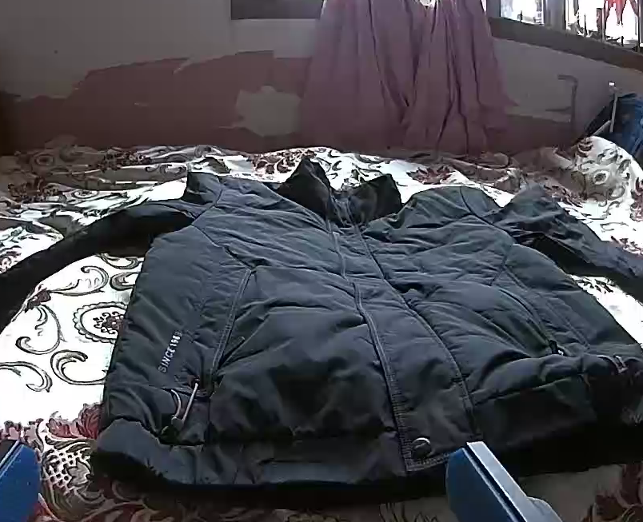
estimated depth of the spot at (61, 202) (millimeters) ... 1142
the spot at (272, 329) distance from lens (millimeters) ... 424
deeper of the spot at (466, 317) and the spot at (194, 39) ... spot at (194, 39)
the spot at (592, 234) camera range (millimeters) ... 753
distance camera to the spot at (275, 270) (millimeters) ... 539
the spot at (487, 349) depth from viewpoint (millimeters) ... 395
